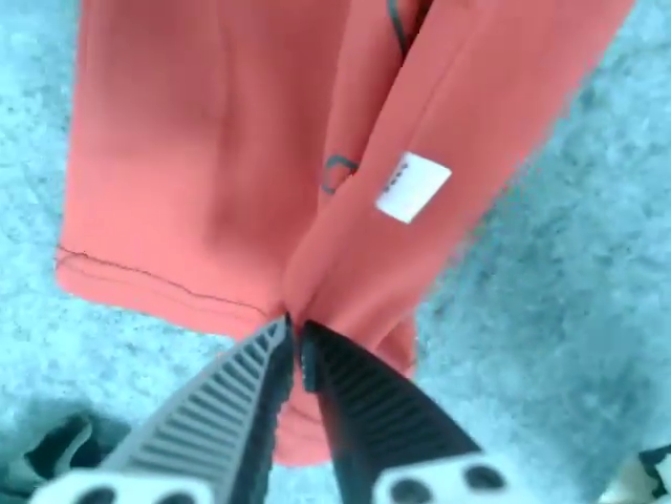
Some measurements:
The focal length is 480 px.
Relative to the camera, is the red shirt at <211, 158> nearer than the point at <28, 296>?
yes

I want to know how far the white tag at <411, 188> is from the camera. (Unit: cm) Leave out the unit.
16.3

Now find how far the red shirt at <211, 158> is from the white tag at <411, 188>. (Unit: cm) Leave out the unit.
6.9

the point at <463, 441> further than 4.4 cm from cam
yes

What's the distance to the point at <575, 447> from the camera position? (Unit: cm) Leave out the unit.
22.9

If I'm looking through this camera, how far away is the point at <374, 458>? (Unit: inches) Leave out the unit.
3.4

